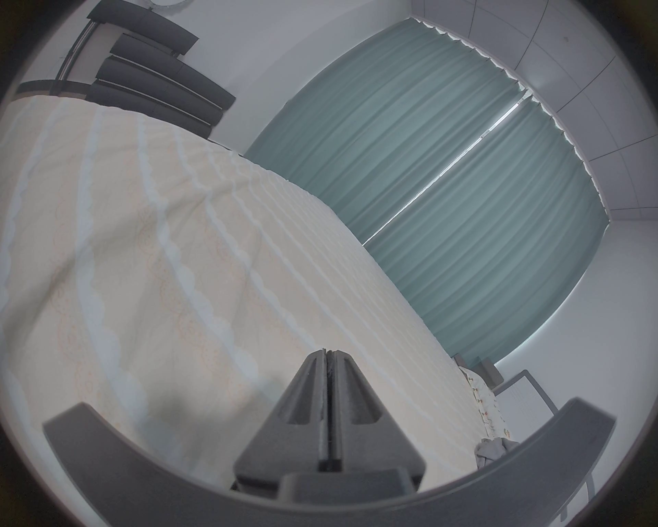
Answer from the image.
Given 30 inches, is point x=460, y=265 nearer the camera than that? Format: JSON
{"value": false}
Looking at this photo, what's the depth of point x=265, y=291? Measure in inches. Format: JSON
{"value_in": 7.4}
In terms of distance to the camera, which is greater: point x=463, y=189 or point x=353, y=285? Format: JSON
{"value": "point x=463, y=189"}
